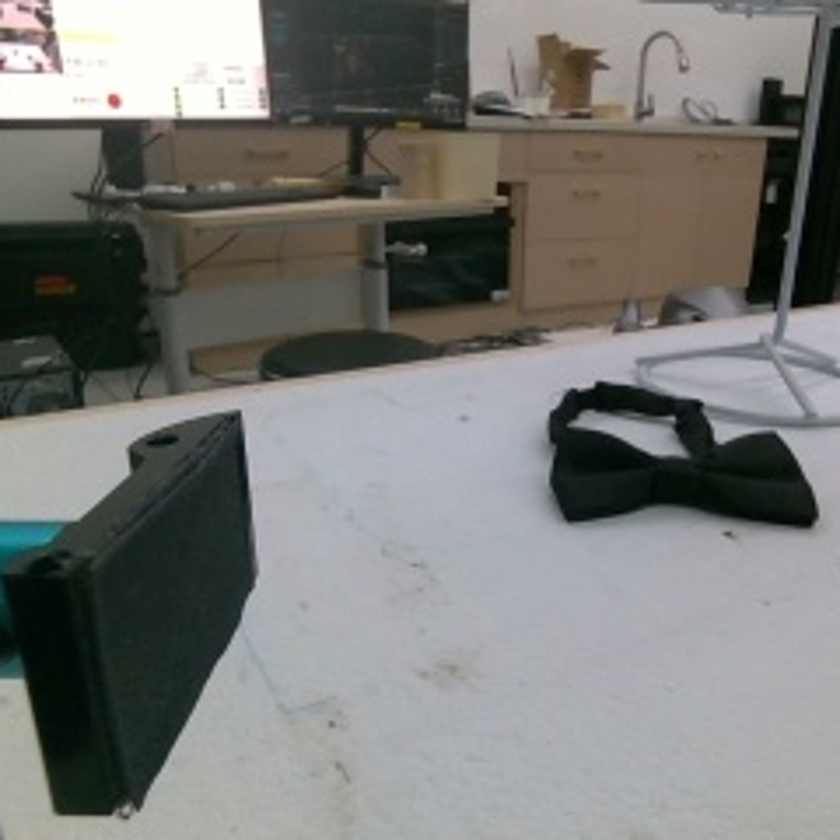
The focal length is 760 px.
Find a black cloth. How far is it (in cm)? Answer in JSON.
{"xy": [740, 481], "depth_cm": 29.2}
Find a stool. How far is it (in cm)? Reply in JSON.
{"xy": [337, 351], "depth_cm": 131.8}
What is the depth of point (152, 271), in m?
1.747
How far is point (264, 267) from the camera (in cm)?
242.6
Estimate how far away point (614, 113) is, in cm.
306.3
